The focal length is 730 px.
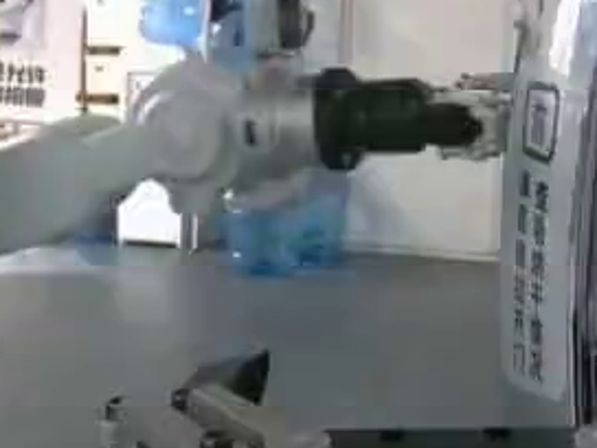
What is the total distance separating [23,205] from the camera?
48.0 cm

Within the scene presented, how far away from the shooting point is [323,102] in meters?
0.497

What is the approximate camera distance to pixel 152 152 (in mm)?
500

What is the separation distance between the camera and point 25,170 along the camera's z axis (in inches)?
18.85

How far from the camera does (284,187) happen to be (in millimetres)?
532

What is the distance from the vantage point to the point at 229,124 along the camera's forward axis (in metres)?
0.502

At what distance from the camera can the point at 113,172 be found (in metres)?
0.493
